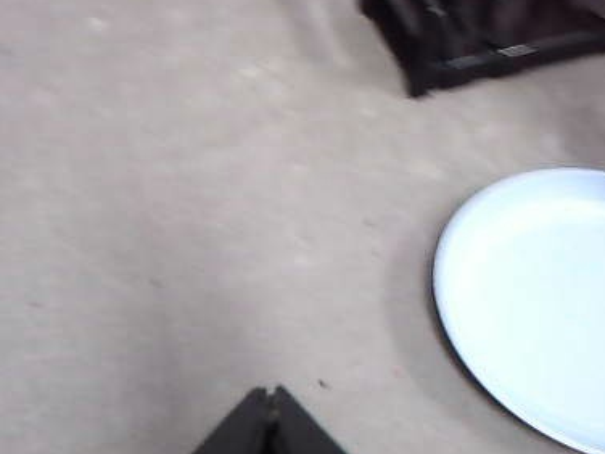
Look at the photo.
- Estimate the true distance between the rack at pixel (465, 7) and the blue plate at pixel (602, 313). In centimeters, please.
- 27.2 centimetres.
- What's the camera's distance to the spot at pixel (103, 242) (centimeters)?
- 46.4 centimetres.
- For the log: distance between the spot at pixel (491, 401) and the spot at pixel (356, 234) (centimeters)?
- 13.5 centimetres.
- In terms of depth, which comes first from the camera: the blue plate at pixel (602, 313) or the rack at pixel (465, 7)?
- The blue plate.
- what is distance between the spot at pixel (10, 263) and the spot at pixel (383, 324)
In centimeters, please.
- 23.4 centimetres.
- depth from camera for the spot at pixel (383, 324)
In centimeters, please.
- 43.6 centimetres.
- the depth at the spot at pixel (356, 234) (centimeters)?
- 47.7 centimetres.
